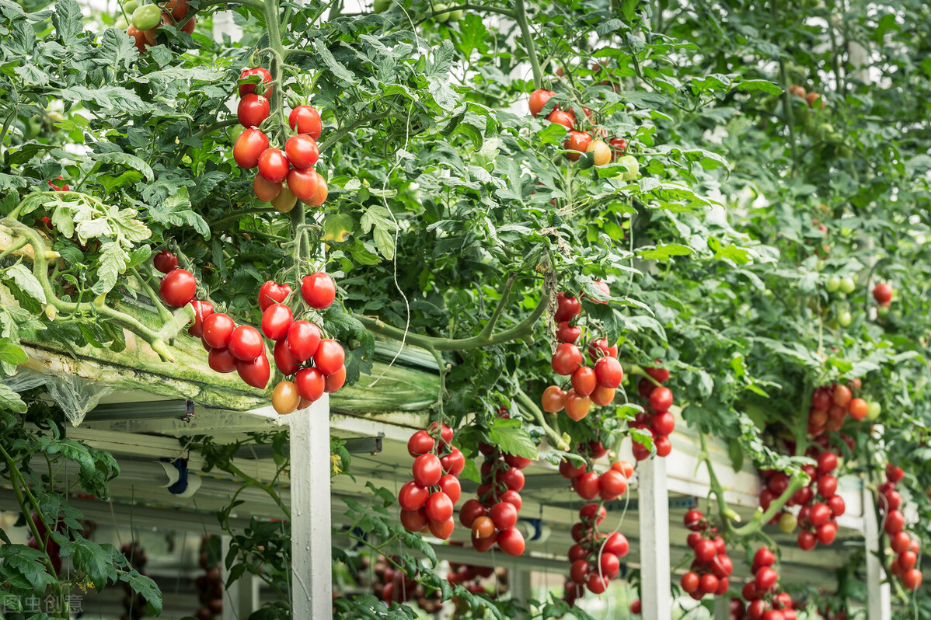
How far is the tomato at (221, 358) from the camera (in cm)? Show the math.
Endpoints: (208, 359), (237, 359)
Actual size ≈ 3.1 cm
Apparent size = 237 − 208 = 29 px
Focal length ≈ 2190 px
Depth = focal length × actual size / apparent size = 2190 × 3.1 / 29 = 234.1 cm
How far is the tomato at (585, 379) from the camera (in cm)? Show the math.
Endpoints: (584, 366), (584, 396)
Actual size ≈ 3.6 cm
Apparent size = 396 − 366 = 30 px
Depth = focal length × actual size / apparent size = 2190 × 3.6 / 30 = 262.8 cm
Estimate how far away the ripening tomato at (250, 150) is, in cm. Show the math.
Endpoints: (260, 130), (238, 165)
Actual size ≈ 4.4 cm
Apparent size = √((260 − 238)² + (165 − 130)²) = 41 px
Depth = focal length × actual size / apparent size = 2190 × 4.4 / 41 = 235.0 cm
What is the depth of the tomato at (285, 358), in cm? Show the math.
Endpoints: (276, 342), (293, 373)
Actual size ≈ 3.9 cm
Apparent size = √((293 − 276)² + (373 − 342)²) = 35 px
Depth = focal length × actual size / apparent size = 2190 × 3.9 / 35 = 244.0 cm
